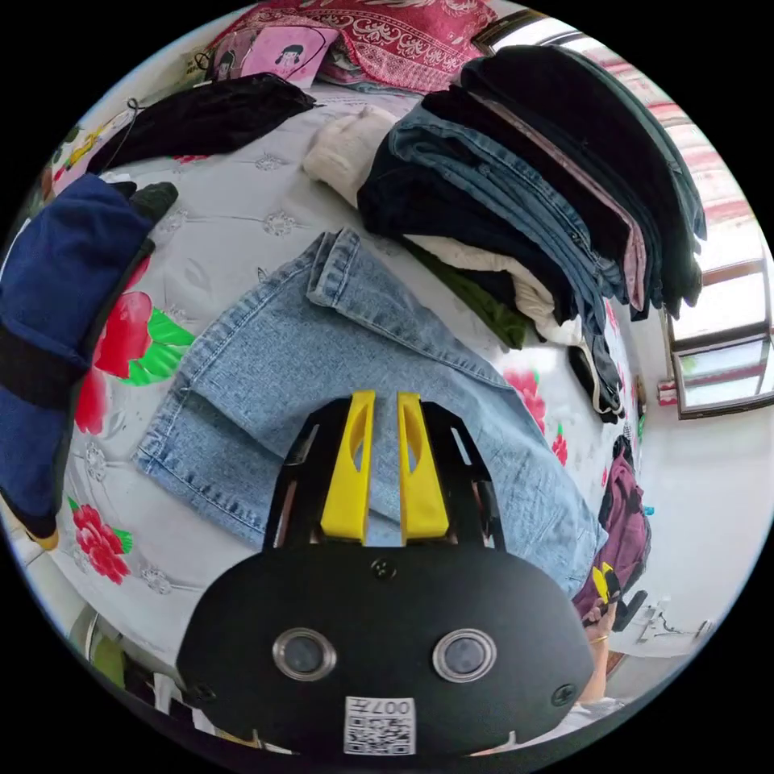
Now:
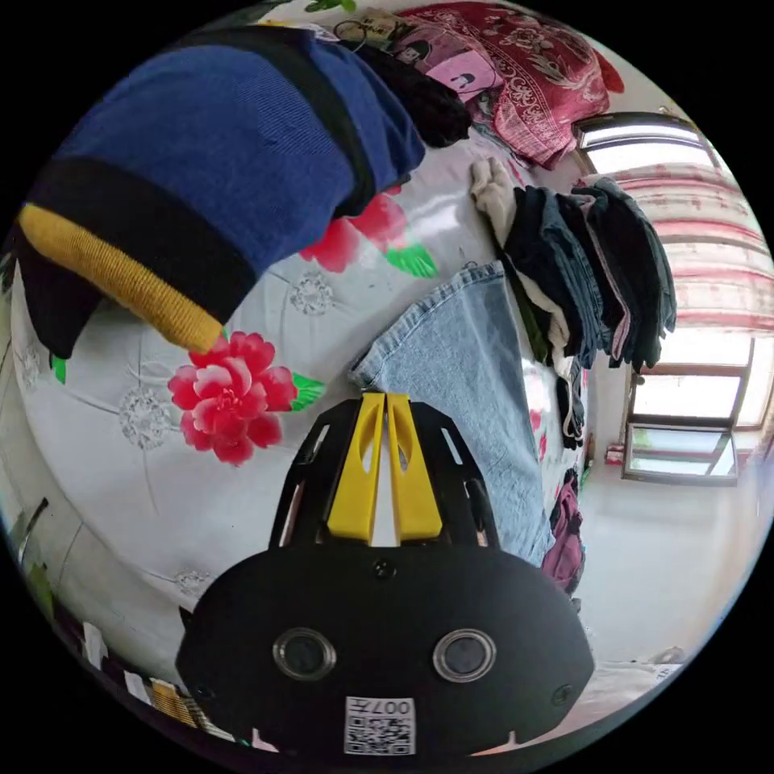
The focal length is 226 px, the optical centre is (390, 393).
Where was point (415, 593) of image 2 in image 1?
on the gripper
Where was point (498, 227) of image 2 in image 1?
[343, 187]
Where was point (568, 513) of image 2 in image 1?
[625, 491]
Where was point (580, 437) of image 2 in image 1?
[619, 407]
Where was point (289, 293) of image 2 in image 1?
[88, 475]
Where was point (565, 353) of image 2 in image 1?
[558, 320]
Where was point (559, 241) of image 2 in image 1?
[434, 147]
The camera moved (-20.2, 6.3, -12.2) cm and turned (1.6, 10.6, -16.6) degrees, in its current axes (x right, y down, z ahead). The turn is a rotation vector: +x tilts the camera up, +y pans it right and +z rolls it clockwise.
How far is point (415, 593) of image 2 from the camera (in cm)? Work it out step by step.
Same point in image 1: it moves with the camera, so can't triangulate
Depth ≈ 4.0 cm
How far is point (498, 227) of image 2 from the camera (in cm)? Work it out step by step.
Same point in image 1: (343, 187)
Lens distortion: too large to triangulate
Depth ≈ 29.8 cm
